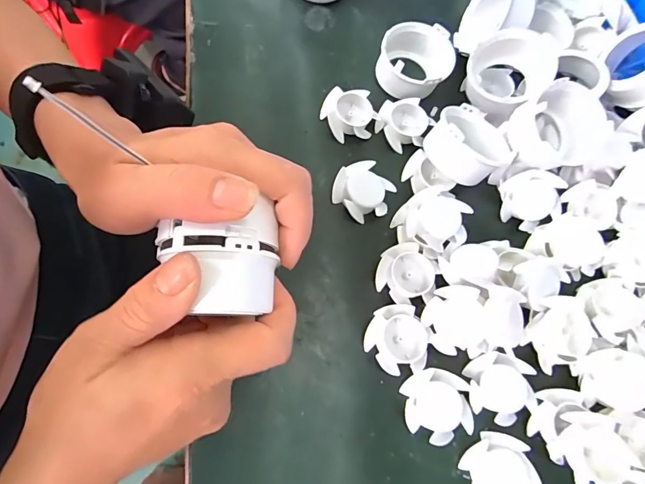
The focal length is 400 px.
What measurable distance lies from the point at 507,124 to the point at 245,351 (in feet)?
0.787

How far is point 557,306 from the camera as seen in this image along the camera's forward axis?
0.865 ft

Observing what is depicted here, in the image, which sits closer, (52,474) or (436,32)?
(52,474)

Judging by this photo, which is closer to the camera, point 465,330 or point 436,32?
point 465,330

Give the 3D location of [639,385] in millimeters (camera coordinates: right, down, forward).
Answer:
(181, 84, 258)

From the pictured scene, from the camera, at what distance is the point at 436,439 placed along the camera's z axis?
23.9 centimetres

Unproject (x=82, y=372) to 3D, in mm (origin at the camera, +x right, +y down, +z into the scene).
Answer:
(-92, 50, 143)

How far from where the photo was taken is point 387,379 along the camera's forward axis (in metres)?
0.253

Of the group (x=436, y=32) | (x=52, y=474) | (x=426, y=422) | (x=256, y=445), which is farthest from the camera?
(x=436, y=32)

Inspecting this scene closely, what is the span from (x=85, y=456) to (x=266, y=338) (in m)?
0.085

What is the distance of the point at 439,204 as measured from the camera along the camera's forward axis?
0.272 m

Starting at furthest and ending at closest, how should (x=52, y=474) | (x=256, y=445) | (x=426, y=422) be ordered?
(x=426, y=422) > (x=256, y=445) > (x=52, y=474)

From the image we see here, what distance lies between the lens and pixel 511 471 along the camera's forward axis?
0.242 m

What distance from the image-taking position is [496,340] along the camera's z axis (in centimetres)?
24.6

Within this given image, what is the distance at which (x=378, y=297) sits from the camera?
0.268 metres

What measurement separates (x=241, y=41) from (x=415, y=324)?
244mm

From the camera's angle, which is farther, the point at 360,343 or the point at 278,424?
the point at 360,343

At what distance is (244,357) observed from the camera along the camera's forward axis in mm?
161

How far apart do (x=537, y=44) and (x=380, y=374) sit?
0.836 ft

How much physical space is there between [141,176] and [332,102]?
17.7 cm

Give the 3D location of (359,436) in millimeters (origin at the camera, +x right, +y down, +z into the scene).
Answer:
(20, 114, 238)

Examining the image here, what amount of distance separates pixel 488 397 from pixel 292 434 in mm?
122

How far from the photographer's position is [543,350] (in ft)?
0.880
